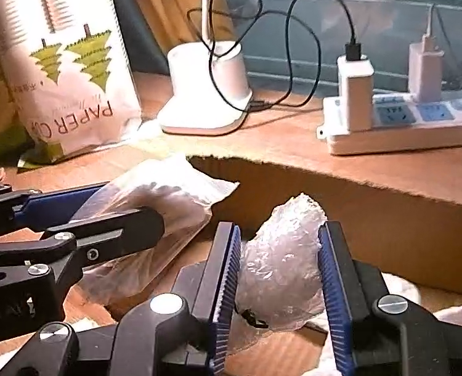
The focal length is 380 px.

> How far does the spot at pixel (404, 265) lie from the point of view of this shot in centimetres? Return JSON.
{"result_cm": 22.3}
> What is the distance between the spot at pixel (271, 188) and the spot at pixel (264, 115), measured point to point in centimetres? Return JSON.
{"result_cm": 19.7}
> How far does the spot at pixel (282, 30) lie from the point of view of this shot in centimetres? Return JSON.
{"result_cm": 43.7}
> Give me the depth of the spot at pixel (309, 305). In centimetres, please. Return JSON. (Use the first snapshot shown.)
{"result_cm": 12.5}
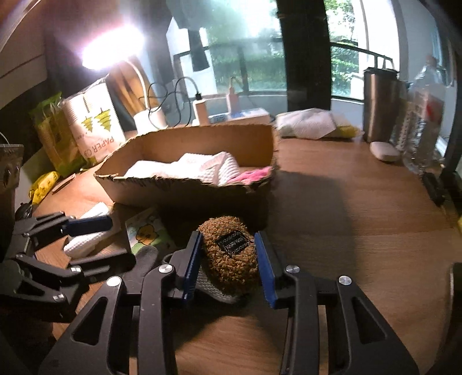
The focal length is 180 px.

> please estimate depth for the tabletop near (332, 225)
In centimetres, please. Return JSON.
{"result_cm": 17.0}
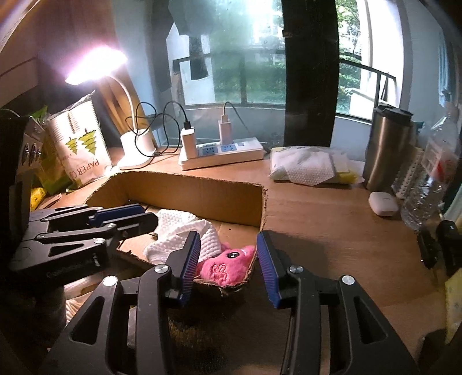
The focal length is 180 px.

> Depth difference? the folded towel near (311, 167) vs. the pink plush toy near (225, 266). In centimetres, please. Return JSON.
{"result_cm": 14.9}
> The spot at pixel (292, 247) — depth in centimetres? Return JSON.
{"result_cm": 21.4}
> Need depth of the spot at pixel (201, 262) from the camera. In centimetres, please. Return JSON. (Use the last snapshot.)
{"result_cm": 16.8}
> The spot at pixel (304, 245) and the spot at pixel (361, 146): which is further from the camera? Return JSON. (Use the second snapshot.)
{"result": "spot at pixel (361, 146)"}
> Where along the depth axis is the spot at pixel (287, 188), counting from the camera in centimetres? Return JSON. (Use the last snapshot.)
{"result_cm": 30.9}
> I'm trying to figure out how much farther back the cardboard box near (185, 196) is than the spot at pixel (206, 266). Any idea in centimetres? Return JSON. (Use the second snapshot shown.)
{"result_cm": 6.4}
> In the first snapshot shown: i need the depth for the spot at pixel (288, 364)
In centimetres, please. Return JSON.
{"result_cm": 20.5}
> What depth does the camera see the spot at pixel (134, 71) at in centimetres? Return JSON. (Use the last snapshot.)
{"result_cm": 37.6}
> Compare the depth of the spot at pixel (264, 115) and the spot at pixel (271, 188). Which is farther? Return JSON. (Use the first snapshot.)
{"result": "spot at pixel (264, 115)"}
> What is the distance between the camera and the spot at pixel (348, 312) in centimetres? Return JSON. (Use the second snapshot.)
{"result_cm": 4.4}
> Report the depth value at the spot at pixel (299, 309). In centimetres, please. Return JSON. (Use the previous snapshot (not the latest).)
{"result_cm": 5.2}
